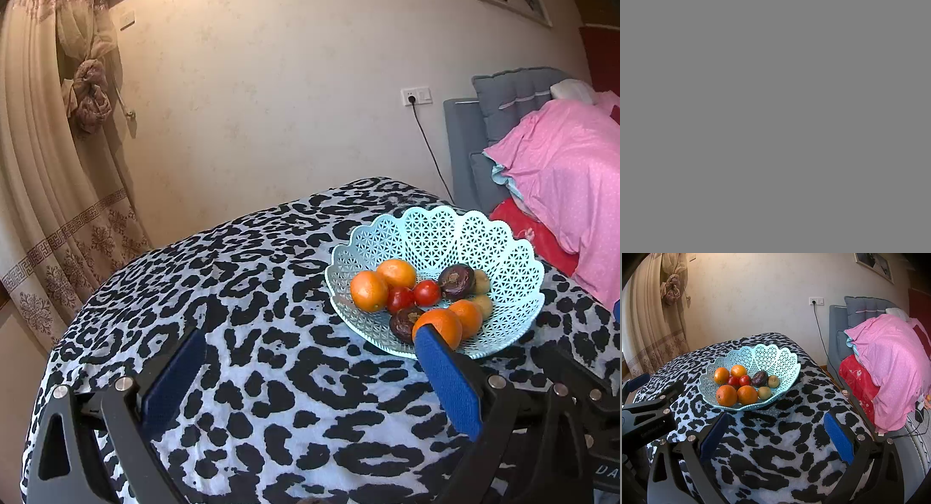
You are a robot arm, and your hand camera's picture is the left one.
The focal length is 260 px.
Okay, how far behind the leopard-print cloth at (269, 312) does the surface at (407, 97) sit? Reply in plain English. It's 802 millimeters farther away.
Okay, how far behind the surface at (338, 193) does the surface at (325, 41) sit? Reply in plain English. It's 369 millimeters farther away.
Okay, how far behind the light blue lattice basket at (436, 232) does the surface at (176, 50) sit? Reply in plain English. It's 521 millimeters farther away.
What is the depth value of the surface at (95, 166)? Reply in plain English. Roughly 875 millimeters.
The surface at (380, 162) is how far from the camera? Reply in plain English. 1223 millimeters from the camera.
